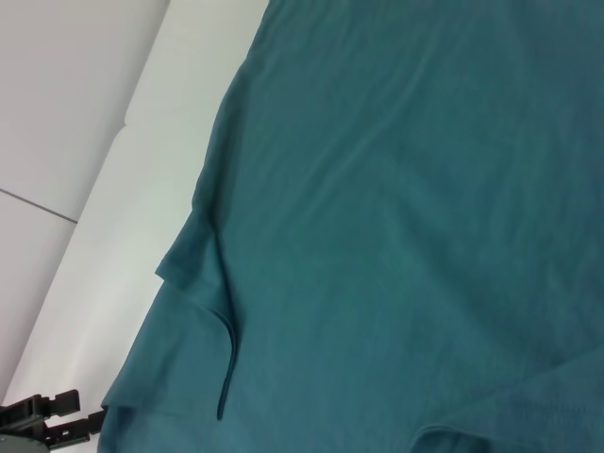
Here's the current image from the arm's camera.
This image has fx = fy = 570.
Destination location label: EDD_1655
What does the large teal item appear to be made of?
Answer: It appears to be made of a soft, thin fabric.
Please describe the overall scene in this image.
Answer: A large piece of teal fabric is spread over a white surface, with some folds and creases along its edges. A pale area with a thin dark line is visible on the left. Dark gripper parts appear in the lower left corner.
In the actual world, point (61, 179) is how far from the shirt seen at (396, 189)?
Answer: About 598 millimeters
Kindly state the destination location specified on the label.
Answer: EDD_1655
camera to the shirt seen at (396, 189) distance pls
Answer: About 398 millimeters
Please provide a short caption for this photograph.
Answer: Teal cloth on a white surface
